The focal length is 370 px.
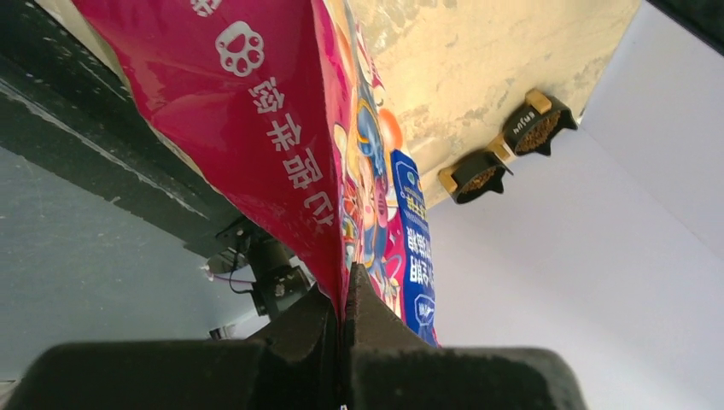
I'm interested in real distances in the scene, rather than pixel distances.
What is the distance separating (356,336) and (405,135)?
1.750 feet

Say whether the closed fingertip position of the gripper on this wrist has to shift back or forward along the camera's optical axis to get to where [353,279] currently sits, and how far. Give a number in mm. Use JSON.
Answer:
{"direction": "back", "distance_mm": 28}

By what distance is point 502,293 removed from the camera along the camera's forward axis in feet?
2.66

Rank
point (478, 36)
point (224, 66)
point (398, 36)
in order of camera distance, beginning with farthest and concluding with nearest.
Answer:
point (478, 36), point (398, 36), point (224, 66)

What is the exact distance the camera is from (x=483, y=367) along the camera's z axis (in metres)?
0.04

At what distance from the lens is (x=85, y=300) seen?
52.7 centimetres

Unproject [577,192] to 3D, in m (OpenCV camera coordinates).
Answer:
(0.500, -0.037, 0.869)

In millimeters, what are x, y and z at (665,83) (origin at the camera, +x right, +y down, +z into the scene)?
(546, -229, 664)

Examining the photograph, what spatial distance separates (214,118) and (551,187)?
0.90 meters

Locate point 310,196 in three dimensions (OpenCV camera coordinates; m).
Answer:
(-0.021, -0.004, 0.132)

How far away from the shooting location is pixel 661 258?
2.565 ft

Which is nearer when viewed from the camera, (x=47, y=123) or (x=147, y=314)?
(x=47, y=123)

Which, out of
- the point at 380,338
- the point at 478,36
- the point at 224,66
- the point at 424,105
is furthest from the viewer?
the point at 424,105

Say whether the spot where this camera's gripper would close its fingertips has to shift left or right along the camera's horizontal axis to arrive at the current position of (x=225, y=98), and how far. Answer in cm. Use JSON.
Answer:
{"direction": "left", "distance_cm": 4.5}

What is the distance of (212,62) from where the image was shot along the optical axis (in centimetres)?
13.2

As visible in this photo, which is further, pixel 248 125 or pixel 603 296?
pixel 603 296

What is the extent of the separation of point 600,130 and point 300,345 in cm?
100.2

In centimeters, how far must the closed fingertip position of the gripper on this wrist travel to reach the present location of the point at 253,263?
48.4

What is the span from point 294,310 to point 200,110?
87 millimetres

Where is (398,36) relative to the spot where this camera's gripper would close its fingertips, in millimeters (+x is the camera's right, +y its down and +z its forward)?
(43, -221, 269)

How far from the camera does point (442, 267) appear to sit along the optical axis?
856mm

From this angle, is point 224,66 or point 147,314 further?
point 147,314

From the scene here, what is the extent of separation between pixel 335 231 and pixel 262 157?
40mm

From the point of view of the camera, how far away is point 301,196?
13.3cm

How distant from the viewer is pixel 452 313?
31.99 inches

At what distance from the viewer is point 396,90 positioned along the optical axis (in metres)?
0.49

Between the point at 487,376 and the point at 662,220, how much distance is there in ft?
3.32
